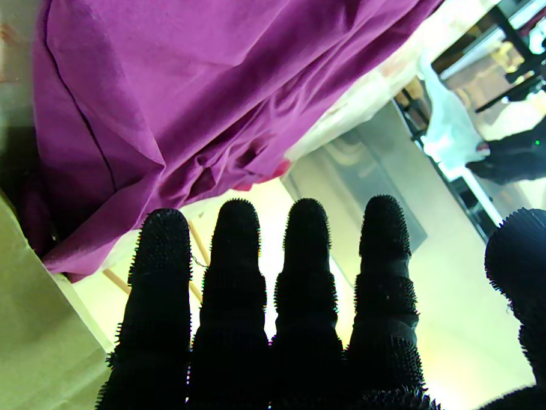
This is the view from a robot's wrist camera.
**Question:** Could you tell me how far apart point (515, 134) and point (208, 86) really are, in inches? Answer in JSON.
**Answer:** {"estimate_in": 15.8}

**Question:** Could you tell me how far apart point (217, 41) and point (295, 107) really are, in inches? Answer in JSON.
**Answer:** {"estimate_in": 6.0}

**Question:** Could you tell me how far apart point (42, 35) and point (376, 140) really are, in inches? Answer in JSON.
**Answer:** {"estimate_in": 37.7}

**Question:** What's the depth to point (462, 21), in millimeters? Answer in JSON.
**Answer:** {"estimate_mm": 581}

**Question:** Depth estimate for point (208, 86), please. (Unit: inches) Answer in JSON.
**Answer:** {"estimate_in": 9.0}

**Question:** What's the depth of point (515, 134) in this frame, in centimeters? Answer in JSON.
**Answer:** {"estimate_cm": 40.3}

